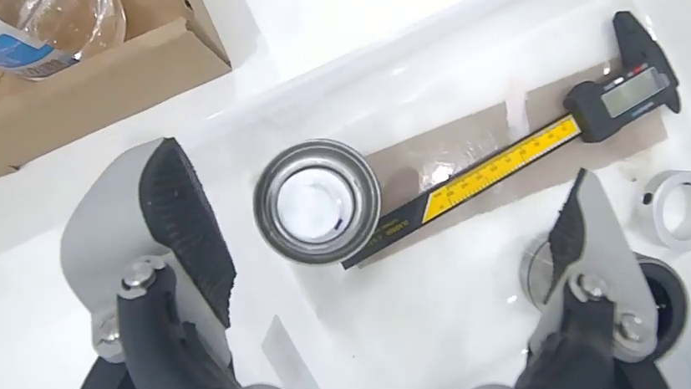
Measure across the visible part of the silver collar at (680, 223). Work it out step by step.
Actual size ≈ 5.3 cm
Endpoints: (680, 170), (680, 253)
Size in the image = 253 - 170 = 83 px
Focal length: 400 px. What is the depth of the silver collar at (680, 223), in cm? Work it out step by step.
Distance from the camera = focal length · actual size / size in the image = 400 · 5.3 / 83 = 25.5 cm
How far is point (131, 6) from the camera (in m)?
0.218
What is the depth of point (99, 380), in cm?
7.9
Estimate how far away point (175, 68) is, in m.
0.183
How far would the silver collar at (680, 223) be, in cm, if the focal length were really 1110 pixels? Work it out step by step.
Distance from the camera = focal length · actual size / size in the image = 1110 · 5.3 / 83 = 70.9 cm
